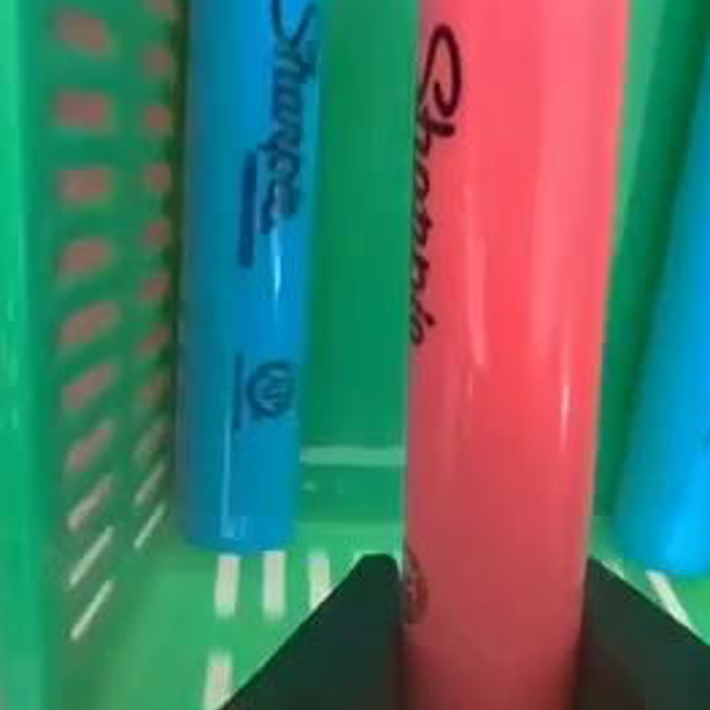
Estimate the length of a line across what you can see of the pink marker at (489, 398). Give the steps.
True size ~ 1.8 cm
Edge pixels: (407, 395), (596, 402)
Size in pixels = sqrt((596 - 407)**2 + (402 - 395)**2) = 189 px
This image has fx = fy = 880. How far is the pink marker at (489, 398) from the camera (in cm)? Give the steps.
Distance from the camera = focal length * true size / size in pixels = 880 * 1.8 / 189 = 8.4 cm
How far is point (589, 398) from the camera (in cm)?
8.2
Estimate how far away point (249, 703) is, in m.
0.067
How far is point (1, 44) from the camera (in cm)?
7.0
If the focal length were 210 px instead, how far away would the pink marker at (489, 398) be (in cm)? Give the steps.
Distance from the camera = focal length * true size / size in pixels = 210 * 1.8 / 189 = 2.0 cm
